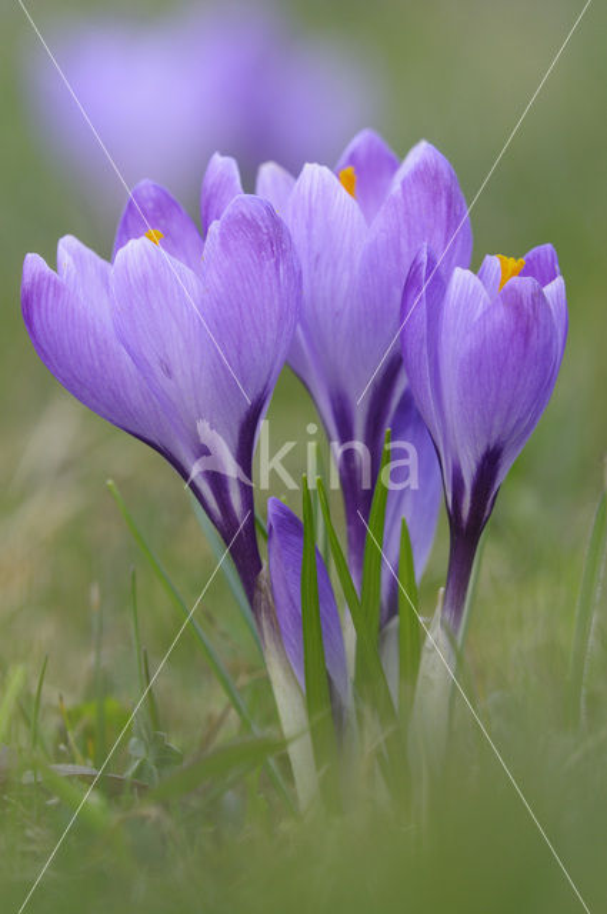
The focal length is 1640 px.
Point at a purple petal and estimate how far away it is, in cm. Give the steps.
Location: (213, 320)
Edges: (184, 437), (242, 197)
Apparent size = √((242 - 184)² + (437 - 197)²) = 247 px
True size ≈ 3.5 cm
Distance from the camera = focal length × true size / apparent size = 1640 × 3.5 / 247 = 23.2 cm
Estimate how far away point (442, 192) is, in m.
0.242
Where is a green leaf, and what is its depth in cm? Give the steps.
Location: (196, 631)
Edges: (110, 480), (293, 809)
Apparent size = √((293 - 110)² + (809 - 480)²) = 376 px
True size ≈ 5.8 cm
Distance from the camera = focal length × true size / apparent size = 1640 × 5.8 / 376 = 25.3 cm
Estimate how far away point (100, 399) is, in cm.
23.7
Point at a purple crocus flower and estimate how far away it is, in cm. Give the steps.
Location: (364, 306)
Edges: (360, 571), (364, 130)
Apparent size = √((364 - 360)² + (571 - 130)²) = 441 px
True size ≈ 6.6 cm
Distance from the camera = focal length × true size / apparent size = 1640 × 6.6 / 441 = 24.5 cm
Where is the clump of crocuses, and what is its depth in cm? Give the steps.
Location: (359, 370)
Edges: (216, 159), (393, 770)
Apparent size = √((393 - 216)² + (770 - 159)²) = 636 px
True size ≈ 9.3 cm
Distance from the camera = focal length × true size / apparent size = 1640 × 9.3 / 636 = 24.0 cm
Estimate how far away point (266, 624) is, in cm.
24.3
